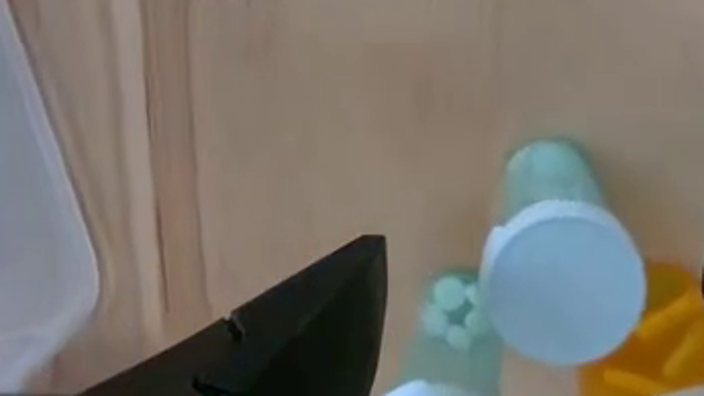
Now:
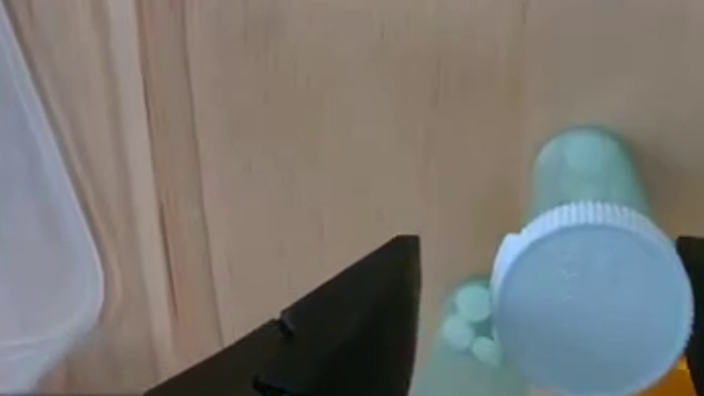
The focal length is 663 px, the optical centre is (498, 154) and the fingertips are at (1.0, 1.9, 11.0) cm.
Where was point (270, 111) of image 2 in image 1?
[264, 119]
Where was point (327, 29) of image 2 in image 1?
[321, 47]
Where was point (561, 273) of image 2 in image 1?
[542, 258]
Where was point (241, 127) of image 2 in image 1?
[237, 133]
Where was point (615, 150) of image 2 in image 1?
[576, 157]
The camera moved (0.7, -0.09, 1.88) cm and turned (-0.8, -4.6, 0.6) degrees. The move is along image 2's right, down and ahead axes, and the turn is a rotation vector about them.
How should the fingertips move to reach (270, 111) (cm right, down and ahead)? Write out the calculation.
Match in image 1: (264, 119)
Lens distortion: small
Without the rotation = (264, 119) rotated by (0.8, 4.6, -0.6) degrees = (322, 113)
Disparity in x = 322 - 270 = 52 px
Pixels from centre = 322 - 498 = -176 px
Depth = (focal length * move right - pixels from centre * move ahead) / disparity = (663 * 0.7 - (-176) * 1.88) / 52 = (464.1 - (-330.88)) / 52 = 794.98 / 52 = 15.3 cm
Right of the camera = (x - centre x) * depth / focal length = (270 - 498) * 15.3 / 663 = -5.3 cm
Down from the camera = (y - centre y) * depth / focal length = (111 - 154) * 15.3 / 663 = -1.0 cm
Offset = (right, down, depth) - fingertips = (-5.3, -1.0, 15.3) - (1.0, 1.9, 11.0) = (-6.3, -2.9, 4.3) cm
Between the fingers? no
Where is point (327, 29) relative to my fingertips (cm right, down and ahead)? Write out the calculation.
Match in image 1: (321, 47)
Lens distortion: small
Without the rotation = (321, 47) rotated by (0.8, 4.6, -0.6) degrees = (375, 41)
Disparity in x = 375 - 327 = 48 px
Pixels from centre = 375 - 498 = -123 px
Depth = (focal length * move right - pixels from centre * move ahead) / disparity = (663 * 0.7 - (-123) * 1.88) / 48 = (464.1 - (-231.24)) / 48 = 695.34 / 48 = 14.5 cm
Right of the camera = (x - centre x) * depth / focal length = (327 - 498) * 14.5 / 663 = -3.7 cm
Down from the camera = (y - centre y) * depth / focal length = (29 - 154) * 14.5 / 663 = -2.7 cm
Offset = (right, down, depth) - fingertips = (-3.7, -2.7, 14.5) - (1.0, 1.9, 11.0) = (-4.7, -4.6, 3.5) cm
Between the fingers? no
